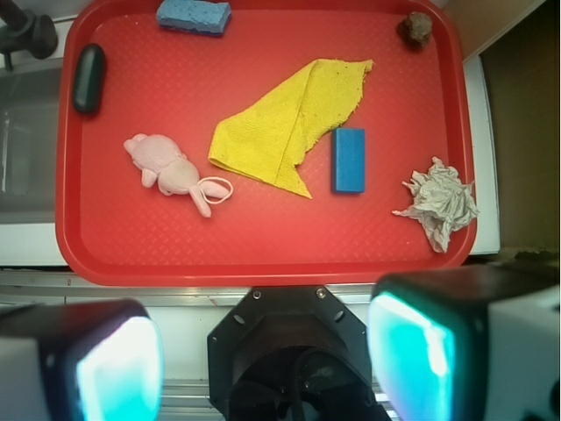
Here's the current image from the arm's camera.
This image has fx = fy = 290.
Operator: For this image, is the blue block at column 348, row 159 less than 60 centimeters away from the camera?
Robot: yes
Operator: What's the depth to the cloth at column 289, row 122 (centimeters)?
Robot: approx. 27 centimeters
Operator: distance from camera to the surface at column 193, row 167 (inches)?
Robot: approx. 11 inches
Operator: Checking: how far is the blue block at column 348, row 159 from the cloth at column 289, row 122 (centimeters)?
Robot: approx. 7 centimeters
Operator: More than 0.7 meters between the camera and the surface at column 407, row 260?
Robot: no
